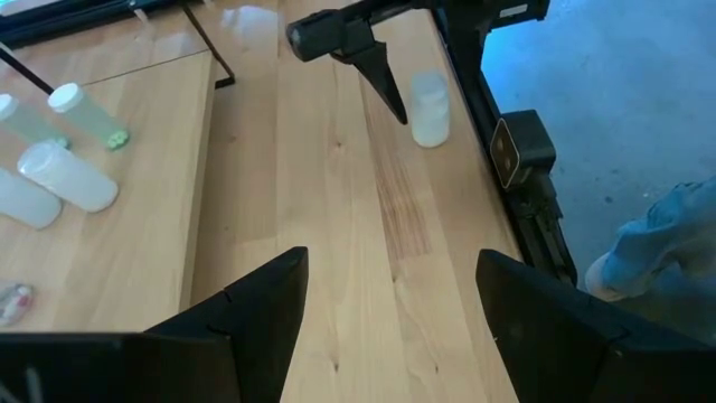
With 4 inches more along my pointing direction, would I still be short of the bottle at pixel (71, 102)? Yes.
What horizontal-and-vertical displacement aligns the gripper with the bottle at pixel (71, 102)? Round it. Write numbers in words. Left by ten inches and up by one inch.
